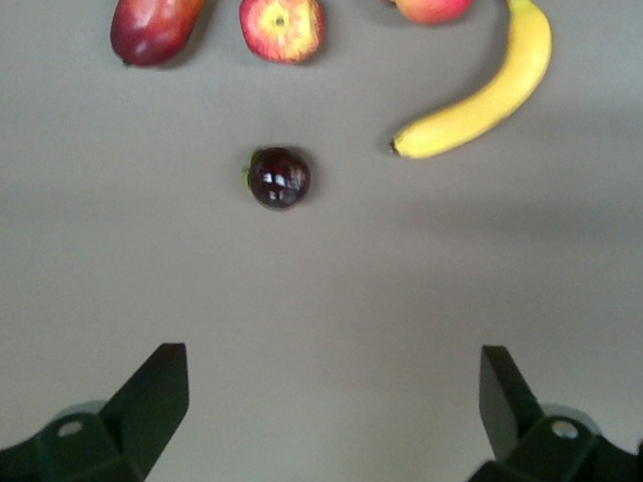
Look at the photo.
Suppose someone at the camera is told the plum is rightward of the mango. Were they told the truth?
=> yes
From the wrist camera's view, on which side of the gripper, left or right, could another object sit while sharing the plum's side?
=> left
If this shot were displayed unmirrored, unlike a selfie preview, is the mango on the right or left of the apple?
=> left
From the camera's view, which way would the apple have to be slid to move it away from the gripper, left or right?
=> left
